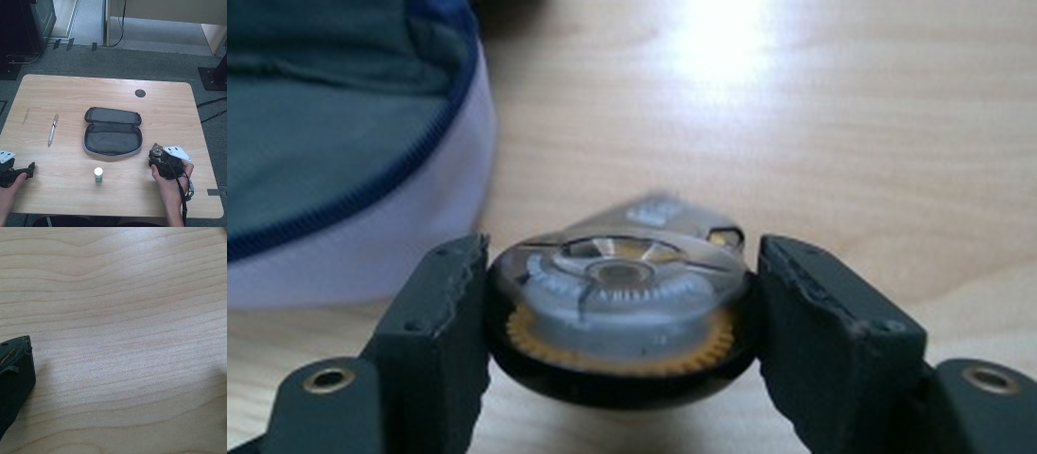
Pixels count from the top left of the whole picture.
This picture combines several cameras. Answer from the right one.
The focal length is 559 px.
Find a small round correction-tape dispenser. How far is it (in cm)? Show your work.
Pixel: (618, 314)
Endpoints: (485, 308), (749, 297)
Size in pixels = sqrt((749 - 485)^2 + (308 - 297)^2) = 264 px
Physical size ≈ 4.4 cm
Depth = focal length * physical size / size in pixels = 559 * 4.4 / 264 = 9.3 cm
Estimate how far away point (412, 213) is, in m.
0.143
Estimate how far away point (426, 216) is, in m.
0.147
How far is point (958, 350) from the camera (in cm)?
14.7
